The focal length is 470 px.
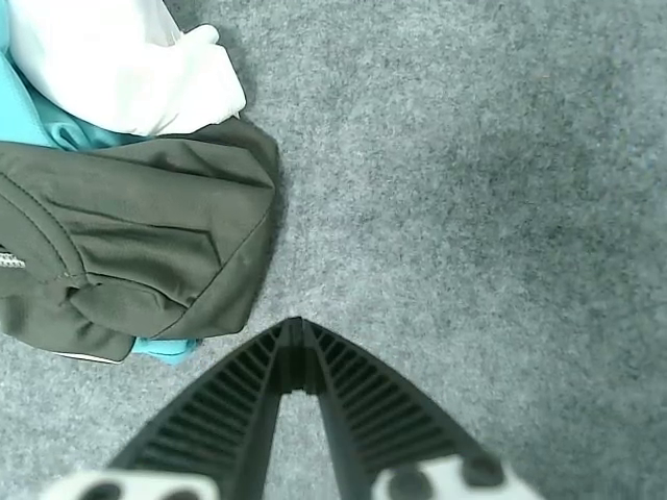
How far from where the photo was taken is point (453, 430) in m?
0.082

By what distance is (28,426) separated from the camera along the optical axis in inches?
10.35

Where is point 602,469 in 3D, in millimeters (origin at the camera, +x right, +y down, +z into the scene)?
(133, 107, 230)

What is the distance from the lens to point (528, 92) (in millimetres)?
230

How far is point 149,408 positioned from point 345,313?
12.0 cm

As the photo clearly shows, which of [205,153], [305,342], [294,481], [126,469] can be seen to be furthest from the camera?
[294,481]

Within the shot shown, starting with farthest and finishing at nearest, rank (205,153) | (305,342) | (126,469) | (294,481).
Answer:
(294,481), (205,153), (305,342), (126,469)

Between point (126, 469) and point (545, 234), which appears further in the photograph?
point (545, 234)

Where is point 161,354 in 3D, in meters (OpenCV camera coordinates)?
(-0.086, 0.052, 0.237)

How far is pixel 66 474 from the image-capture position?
0.260 m

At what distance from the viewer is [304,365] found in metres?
0.117

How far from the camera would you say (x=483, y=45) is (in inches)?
9.12

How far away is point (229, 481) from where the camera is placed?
0.238 ft

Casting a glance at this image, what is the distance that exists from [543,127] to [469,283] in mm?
84

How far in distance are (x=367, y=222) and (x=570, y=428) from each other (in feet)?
0.466

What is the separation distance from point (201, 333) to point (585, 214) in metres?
0.195

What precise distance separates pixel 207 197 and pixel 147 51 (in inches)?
2.70

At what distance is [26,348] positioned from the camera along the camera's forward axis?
26.2cm

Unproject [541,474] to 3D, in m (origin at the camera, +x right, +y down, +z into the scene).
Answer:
(0.103, 0.110, 0.232)

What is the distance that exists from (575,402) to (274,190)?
180 millimetres

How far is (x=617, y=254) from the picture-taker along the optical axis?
8.95 inches

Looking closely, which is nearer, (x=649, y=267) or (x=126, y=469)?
(x=126, y=469)
